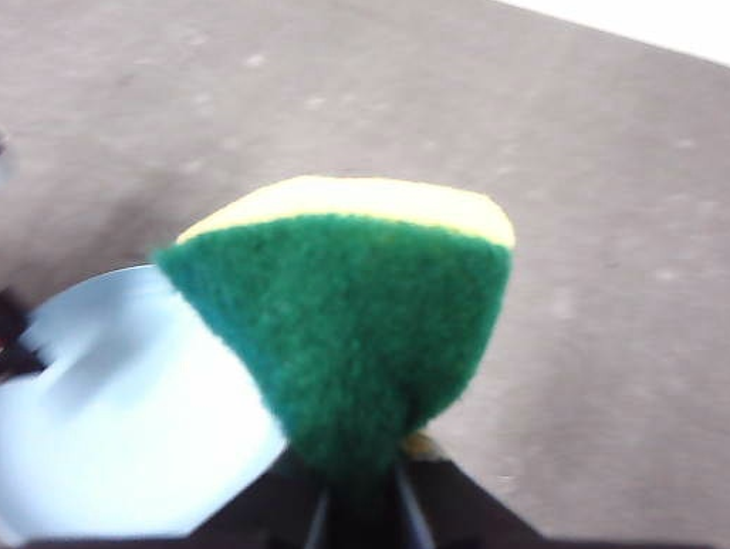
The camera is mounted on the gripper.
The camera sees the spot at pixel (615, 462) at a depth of 39.9 cm.
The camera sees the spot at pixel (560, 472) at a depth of 39.4 cm.
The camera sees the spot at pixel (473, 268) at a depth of 9.7 cm.
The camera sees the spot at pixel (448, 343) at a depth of 9.8 cm.
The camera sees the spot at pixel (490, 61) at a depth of 61.5 cm.
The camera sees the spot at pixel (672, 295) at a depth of 47.1 cm.
